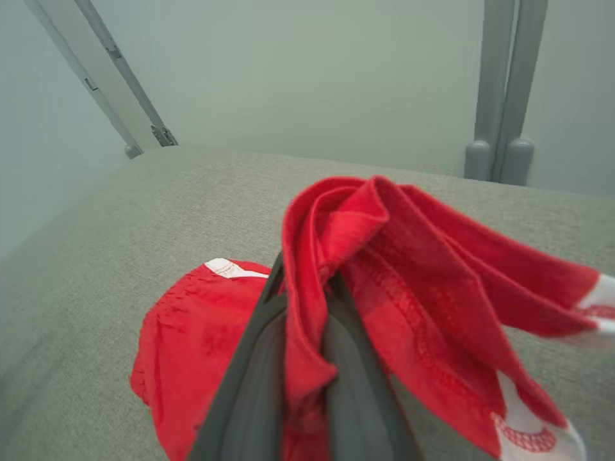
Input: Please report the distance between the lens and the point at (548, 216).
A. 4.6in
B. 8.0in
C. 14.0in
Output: B. 8.0in
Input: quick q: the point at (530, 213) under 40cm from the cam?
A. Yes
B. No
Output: A. Yes
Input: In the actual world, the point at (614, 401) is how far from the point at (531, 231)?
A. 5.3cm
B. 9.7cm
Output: B. 9.7cm
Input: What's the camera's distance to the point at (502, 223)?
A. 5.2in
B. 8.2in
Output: B. 8.2in
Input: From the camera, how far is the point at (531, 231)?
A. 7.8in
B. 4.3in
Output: A. 7.8in
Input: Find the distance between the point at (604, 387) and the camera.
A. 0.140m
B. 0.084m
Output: A. 0.140m
